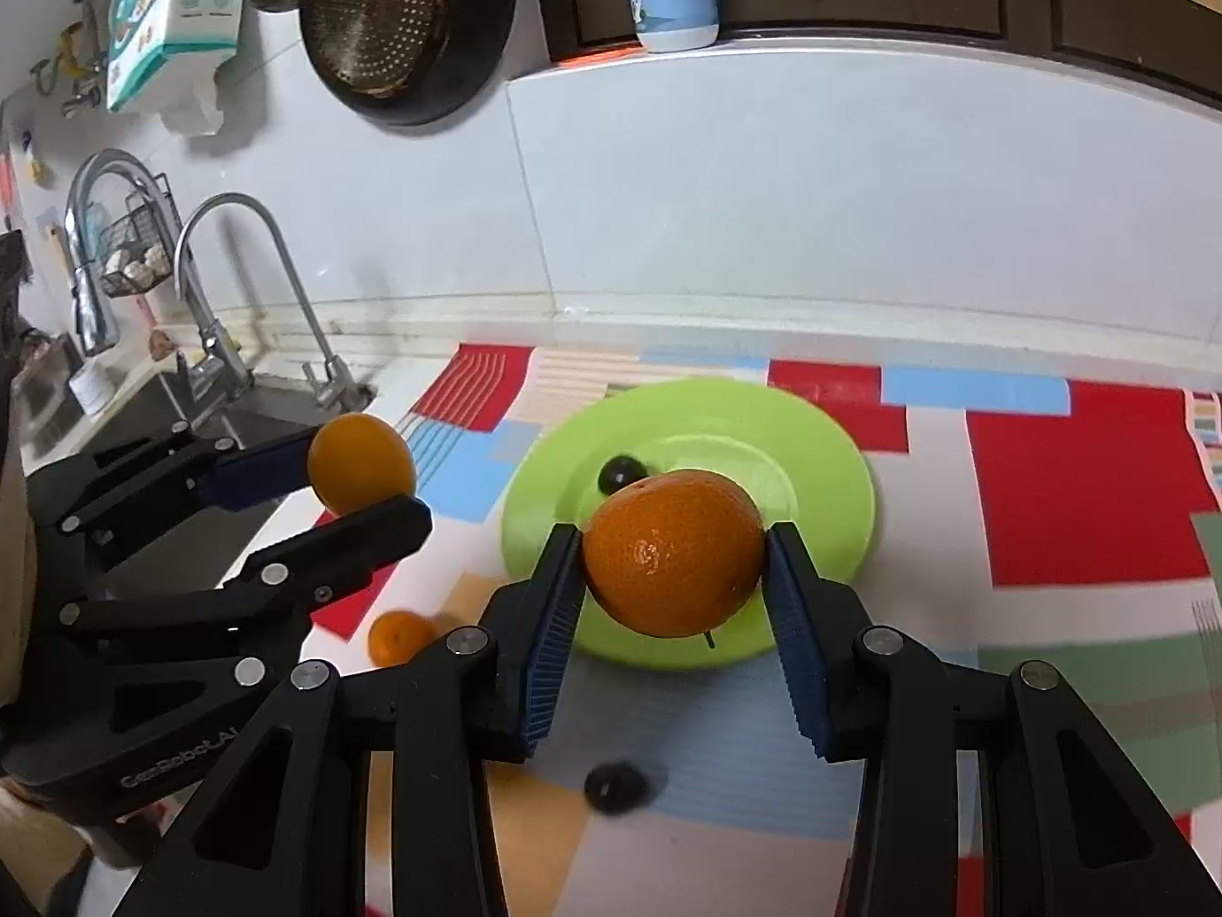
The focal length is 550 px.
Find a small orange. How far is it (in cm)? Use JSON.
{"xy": [357, 446], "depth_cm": 13.8}
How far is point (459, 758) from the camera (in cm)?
5.2
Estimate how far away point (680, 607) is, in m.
0.10
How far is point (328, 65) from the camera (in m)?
0.32
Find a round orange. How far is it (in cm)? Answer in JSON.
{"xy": [672, 550], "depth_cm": 10.3}
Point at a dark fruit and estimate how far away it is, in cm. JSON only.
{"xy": [622, 462], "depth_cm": 32.2}
